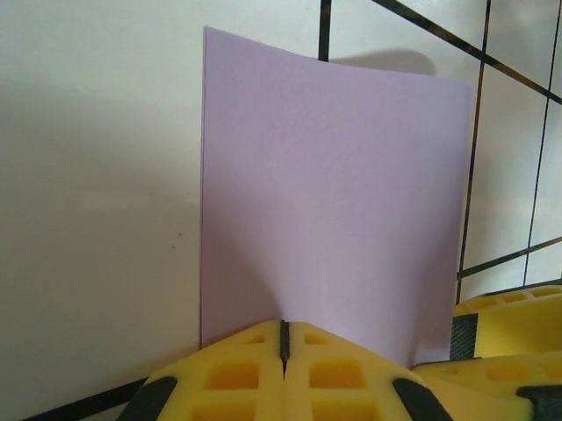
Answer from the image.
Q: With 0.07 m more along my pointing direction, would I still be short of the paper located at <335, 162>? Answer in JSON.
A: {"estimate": false}
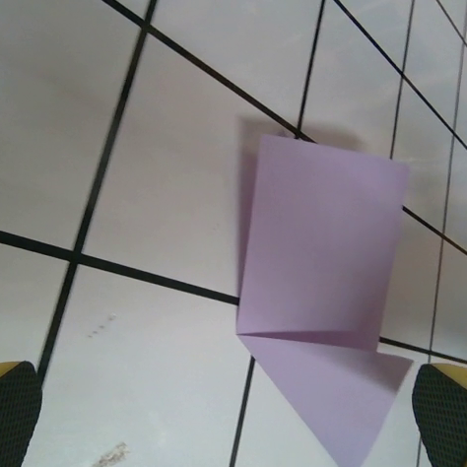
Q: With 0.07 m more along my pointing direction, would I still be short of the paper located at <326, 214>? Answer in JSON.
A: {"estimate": true}
